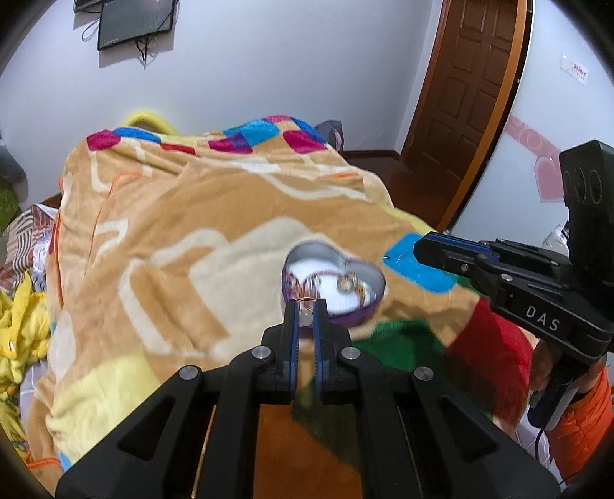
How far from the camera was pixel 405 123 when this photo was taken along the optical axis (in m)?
1.805

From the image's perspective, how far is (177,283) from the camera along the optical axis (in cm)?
20.9

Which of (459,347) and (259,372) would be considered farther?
(459,347)

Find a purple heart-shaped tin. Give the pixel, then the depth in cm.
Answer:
(338, 269), 24.3 cm

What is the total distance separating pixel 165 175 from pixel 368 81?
5.314ft

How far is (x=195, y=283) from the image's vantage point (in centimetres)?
21.6

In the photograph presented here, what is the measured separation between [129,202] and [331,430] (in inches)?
16.74

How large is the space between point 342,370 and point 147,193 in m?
0.402

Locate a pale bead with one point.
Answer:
(306, 317)

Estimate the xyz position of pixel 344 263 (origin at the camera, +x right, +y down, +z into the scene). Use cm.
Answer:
(3.8, 1.6, 24.1)

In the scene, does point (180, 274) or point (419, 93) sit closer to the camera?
point (180, 274)

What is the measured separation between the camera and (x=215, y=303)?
0.207m

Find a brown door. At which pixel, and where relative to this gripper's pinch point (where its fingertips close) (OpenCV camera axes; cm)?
(468,88), offset (119.6, -121.0, 100.9)

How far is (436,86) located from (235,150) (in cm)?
179.6

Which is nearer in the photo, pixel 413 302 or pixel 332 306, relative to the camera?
pixel 332 306

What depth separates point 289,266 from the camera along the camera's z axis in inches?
8.97

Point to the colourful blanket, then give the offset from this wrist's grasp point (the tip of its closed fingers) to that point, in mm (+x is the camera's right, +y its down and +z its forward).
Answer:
[200, 238], offset (-122, -45, 121)

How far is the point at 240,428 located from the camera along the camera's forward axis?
45 millimetres

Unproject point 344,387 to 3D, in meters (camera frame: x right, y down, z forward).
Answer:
(0.012, 0.045, 0.066)

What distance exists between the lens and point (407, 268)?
276mm

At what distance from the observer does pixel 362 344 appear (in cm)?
19.3
